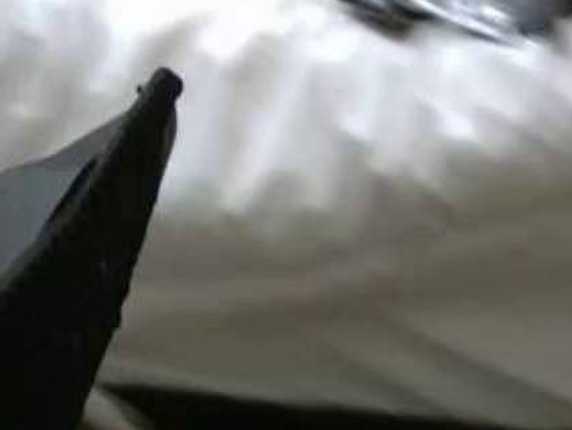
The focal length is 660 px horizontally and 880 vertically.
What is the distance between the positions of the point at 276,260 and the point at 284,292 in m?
0.019

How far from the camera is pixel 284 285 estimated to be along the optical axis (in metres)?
0.435

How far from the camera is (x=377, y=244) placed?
413 millimetres

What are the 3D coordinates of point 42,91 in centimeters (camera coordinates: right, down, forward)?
(-16.0, -6.4, 47.7)

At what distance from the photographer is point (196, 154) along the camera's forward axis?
44.9cm

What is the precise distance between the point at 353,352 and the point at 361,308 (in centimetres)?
2.9

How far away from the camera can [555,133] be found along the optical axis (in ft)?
1.277

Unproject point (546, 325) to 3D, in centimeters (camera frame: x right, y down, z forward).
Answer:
(18.1, 5.9, 44.5)

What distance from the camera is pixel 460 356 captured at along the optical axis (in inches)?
17.99

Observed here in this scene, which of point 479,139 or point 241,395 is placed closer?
point 479,139

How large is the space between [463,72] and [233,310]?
190 millimetres

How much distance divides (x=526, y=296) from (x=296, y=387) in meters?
0.167

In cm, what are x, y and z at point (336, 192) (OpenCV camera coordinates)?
(3.2, -1.1, 41.9)

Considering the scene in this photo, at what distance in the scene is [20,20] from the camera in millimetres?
496

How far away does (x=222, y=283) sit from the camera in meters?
0.441

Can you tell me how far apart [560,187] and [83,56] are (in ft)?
1.074

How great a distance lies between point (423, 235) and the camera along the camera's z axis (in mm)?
407

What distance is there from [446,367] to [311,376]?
9.4cm

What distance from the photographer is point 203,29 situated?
484mm

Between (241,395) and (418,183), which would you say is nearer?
(418,183)
